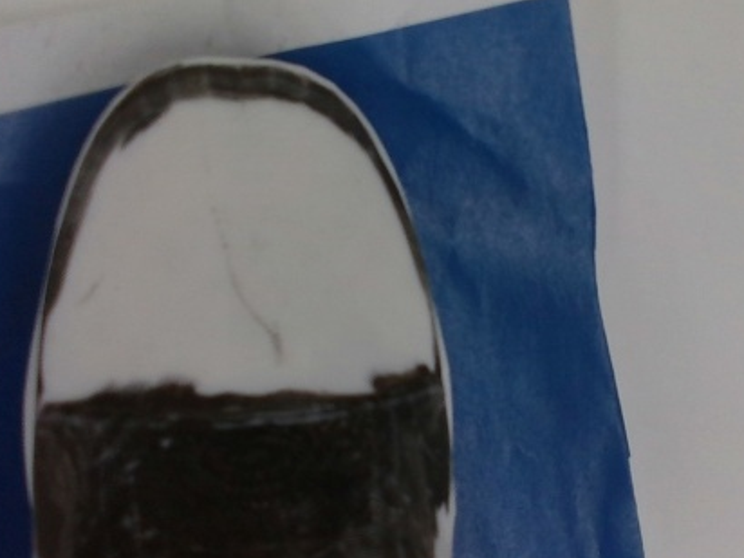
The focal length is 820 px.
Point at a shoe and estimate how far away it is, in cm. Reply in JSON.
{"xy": [241, 390], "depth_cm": 8.9}
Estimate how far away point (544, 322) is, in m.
0.130
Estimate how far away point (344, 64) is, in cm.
11.2
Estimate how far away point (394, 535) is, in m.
0.092
